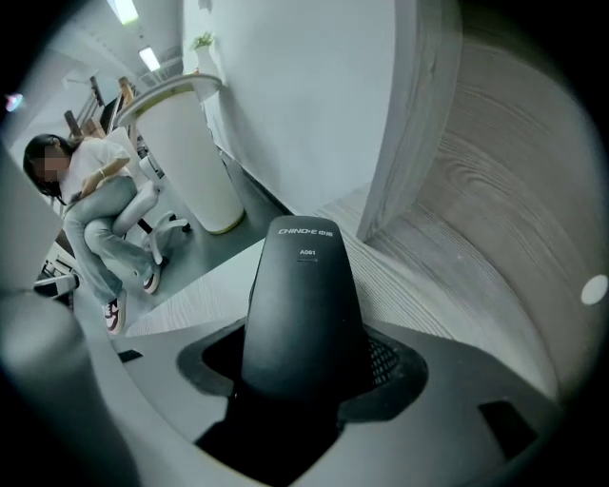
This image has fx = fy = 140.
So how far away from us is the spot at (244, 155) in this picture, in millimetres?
I'd say 915 mm.

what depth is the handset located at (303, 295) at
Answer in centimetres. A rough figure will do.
7 cm.

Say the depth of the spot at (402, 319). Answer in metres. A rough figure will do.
Close to 0.10 m.

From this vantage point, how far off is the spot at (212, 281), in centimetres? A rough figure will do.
That's 14 cm.

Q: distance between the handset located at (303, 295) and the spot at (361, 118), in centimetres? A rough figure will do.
Looks like 28 cm.

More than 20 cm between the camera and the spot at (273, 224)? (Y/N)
N

